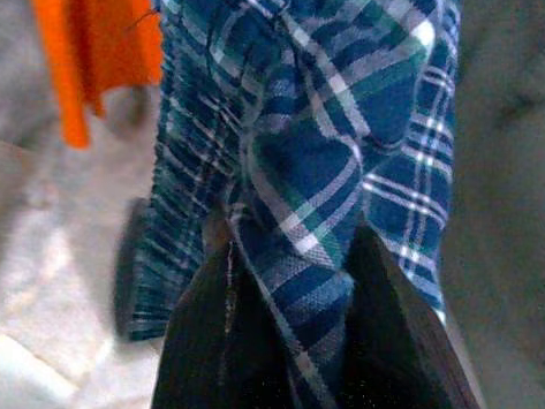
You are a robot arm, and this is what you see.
Along the viewing direction, how far away is the spot at pixel [405, 372]? Give it in inches.

approximately 2.3 inches

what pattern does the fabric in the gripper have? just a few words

plaid with pale crossing stripes

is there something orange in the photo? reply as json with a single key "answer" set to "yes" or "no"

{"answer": "yes"}

Estimate the distance from the camera to the blue checked cloth at pixel [323, 89]. Give it in inches.

approximately 3.0 inches

depth from camera for the spot at pixel [164, 83]
Give it in inches.

approximately 4.7 inches

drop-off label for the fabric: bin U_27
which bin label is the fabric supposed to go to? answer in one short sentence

the fabric should go to bin U_27.

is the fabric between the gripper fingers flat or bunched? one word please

bunched

